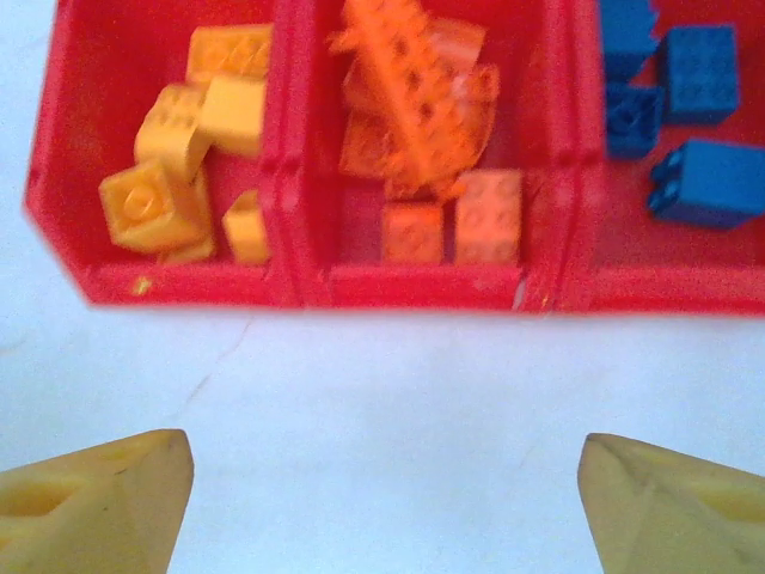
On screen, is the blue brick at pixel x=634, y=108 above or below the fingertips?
The blue brick at pixel x=634, y=108 appears above the fingertips in the camera image.
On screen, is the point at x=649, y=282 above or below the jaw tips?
In the picture, the point at x=649, y=282 is above the jaw tips.
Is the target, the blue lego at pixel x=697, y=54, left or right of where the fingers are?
From what I can see, right.
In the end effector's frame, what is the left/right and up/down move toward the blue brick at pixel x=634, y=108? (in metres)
You'd move 0.129 metres right and 0.046 metres up.
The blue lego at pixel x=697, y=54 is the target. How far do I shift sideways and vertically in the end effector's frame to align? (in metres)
Move the gripper 0.161 metres right and 0.072 metres up.
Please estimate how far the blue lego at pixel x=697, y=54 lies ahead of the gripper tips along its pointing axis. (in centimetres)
About 20.2 centimetres along the axis.
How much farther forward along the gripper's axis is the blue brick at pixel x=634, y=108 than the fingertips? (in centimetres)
19.2 centimetres along the approach axis.
